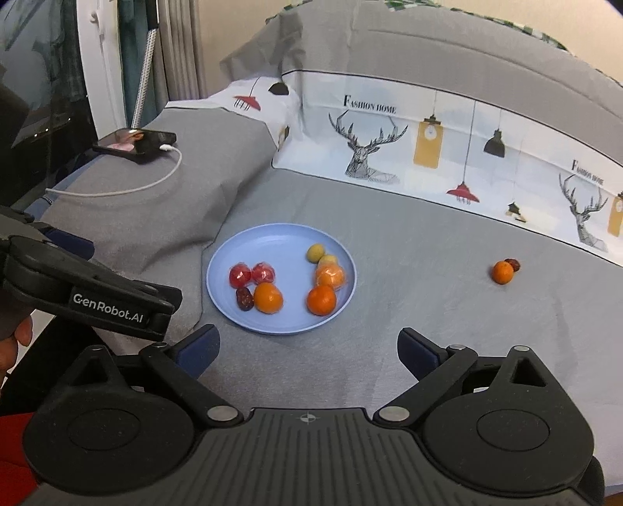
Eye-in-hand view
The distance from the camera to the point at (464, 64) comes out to 496 millimeters.
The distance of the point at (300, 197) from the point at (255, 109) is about 224 millimeters.
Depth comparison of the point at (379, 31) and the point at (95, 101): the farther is the point at (95, 101).
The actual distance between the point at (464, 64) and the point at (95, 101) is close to 1215 millimeters.
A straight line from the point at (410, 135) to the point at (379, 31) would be 277 millimeters long.
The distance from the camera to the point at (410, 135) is 624 millimeters.
